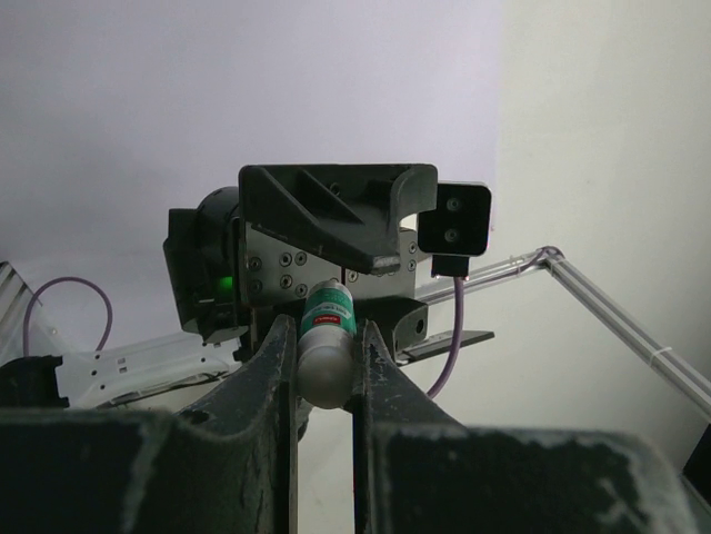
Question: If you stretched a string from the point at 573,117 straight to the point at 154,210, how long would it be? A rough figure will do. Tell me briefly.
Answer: roughly 33 in

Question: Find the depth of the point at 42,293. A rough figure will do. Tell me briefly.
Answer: Around 31 in.

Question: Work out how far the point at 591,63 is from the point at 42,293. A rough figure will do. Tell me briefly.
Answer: Somewhere around 43 in.

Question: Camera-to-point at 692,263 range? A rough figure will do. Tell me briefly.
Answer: I'd say 54 in.

